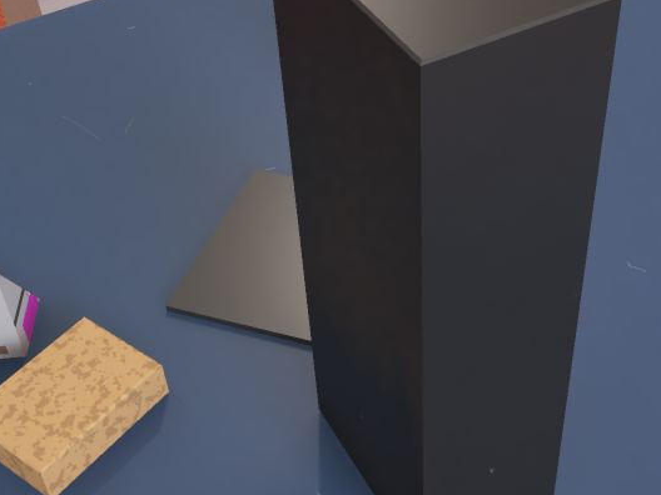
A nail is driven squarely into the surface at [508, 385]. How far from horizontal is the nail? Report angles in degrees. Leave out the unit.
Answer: 0
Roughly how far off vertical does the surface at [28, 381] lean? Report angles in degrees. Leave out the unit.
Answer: 90
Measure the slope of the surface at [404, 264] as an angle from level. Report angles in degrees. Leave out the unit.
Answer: 90
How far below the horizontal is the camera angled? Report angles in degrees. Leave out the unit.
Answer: 45
